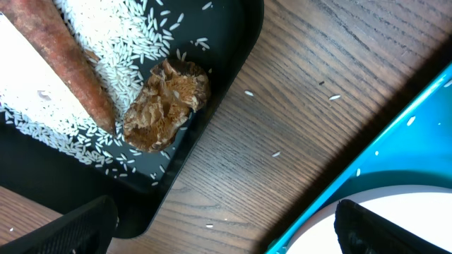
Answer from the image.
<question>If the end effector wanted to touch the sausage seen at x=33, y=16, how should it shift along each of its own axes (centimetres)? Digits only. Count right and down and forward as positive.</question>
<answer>(-10.7, -7.2, 7.0)</answer>
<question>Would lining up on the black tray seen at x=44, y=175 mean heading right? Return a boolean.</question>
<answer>false</answer>
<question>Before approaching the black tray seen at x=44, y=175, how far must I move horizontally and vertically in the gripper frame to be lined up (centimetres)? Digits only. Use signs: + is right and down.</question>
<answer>(-13.8, 3.6)</answer>
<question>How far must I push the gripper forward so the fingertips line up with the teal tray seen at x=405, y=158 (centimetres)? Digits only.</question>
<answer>6.1</answer>
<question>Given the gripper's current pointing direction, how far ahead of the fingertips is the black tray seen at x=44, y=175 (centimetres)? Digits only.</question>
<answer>6.8</answer>
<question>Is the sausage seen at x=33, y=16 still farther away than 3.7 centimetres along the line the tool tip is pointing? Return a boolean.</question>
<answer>true</answer>
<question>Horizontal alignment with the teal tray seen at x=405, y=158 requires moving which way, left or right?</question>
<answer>right</answer>
